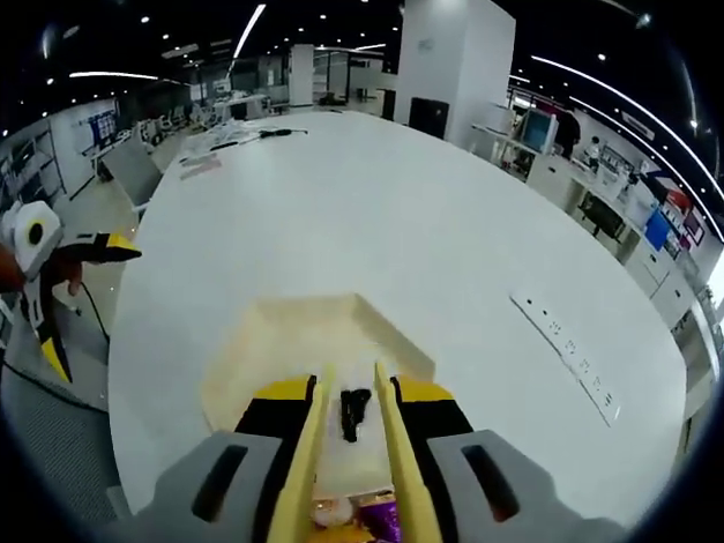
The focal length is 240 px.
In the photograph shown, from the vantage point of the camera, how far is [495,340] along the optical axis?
0.268m

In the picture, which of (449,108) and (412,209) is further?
(449,108)

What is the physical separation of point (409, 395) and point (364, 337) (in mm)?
169

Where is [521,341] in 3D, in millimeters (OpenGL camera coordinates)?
(213, -93, -267)

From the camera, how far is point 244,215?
0.420 meters

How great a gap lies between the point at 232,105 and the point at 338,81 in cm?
275.9

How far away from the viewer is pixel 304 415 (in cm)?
7.2

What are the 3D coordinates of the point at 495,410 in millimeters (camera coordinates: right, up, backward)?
(145, -149, -202)

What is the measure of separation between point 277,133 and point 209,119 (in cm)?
526.3

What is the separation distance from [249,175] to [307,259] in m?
0.386

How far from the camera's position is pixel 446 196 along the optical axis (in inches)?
21.04

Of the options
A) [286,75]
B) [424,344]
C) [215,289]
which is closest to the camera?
[424,344]

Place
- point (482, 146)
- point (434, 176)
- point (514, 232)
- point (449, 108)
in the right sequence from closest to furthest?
point (514, 232), point (434, 176), point (449, 108), point (482, 146)

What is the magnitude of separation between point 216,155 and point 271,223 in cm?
57.0

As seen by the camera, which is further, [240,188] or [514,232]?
[240,188]

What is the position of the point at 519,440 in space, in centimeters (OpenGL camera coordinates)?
(17.0, -18.1, -17.3)

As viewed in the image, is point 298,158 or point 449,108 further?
point 449,108

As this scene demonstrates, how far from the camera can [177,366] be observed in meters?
0.204

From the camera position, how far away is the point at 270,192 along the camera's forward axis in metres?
0.489

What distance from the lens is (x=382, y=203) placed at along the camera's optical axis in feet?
1.566

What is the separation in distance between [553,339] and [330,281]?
1.110 feet

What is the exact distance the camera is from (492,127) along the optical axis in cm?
191.8

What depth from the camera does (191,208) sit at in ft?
1.431
